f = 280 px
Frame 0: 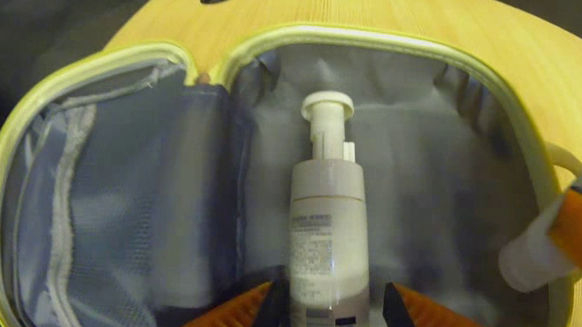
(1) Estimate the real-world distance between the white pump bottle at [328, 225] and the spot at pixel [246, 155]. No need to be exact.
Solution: Approximately 0.10 m.
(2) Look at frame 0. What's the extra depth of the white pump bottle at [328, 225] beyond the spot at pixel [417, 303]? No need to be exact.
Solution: Looks like 0.04 m.
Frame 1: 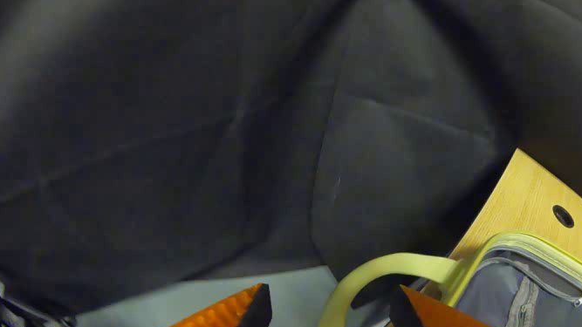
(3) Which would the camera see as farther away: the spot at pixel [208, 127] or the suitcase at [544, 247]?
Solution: The spot at pixel [208, 127] is more distant.
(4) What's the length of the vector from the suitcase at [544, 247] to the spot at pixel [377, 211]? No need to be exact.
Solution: Somewhere around 0.49 m.
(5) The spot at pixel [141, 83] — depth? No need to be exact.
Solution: Maybe 0.40 m.
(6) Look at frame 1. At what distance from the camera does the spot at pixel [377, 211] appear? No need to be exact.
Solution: Somewhere near 0.68 m.
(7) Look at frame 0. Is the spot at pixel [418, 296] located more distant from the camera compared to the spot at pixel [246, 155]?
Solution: No
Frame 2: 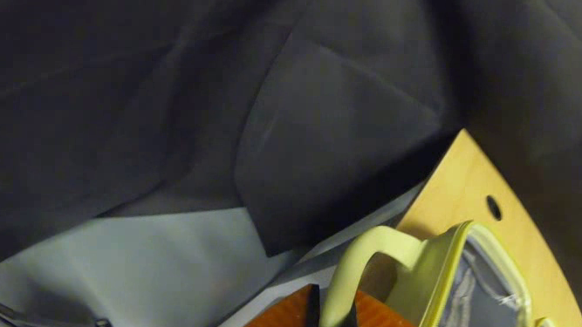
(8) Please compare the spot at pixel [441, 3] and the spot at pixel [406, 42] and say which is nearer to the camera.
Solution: Closer: the spot at pixel [441, 3]
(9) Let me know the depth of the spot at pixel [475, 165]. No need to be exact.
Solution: Approximately 0.47 m.
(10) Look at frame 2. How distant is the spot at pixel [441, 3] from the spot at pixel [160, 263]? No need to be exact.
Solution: Best guess: 1.06 m.
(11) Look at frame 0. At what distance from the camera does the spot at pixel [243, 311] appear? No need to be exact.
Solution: I'd say 0.11 m.
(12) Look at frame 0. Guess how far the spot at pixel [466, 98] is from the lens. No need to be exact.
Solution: Close to 0.21 m.
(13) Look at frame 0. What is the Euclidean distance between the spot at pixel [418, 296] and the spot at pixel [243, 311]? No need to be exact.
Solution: Close to 0.09 m.
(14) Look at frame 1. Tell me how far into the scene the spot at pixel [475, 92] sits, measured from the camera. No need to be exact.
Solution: Somewhere near 0.46 m.
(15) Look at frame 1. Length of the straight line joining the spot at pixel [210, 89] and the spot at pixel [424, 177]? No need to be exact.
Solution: Best guess: 0.51 m.
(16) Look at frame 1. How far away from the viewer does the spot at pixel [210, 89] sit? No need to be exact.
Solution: Roughly 0.48 m from the viewpoint.
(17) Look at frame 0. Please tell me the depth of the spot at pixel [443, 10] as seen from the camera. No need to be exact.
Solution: 0.35 m, roughly.
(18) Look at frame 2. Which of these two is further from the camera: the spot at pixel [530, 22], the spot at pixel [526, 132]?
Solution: The spot at pixel [526, 132] is further.
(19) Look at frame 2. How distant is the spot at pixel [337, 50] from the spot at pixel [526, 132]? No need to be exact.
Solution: 0.42 m or so.
